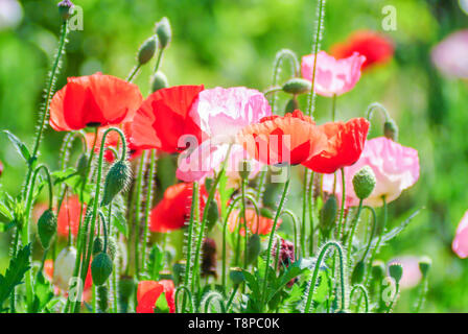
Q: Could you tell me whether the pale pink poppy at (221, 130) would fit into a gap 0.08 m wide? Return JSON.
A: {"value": true}
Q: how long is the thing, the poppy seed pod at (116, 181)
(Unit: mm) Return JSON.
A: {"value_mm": 30}
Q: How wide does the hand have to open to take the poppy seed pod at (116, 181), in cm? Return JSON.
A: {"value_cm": 1.4}
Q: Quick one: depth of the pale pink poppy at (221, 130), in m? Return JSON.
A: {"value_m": 0.613}
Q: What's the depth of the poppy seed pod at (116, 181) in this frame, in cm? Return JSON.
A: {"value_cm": 61.7}
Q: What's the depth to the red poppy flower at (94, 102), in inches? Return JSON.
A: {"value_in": 25.3}
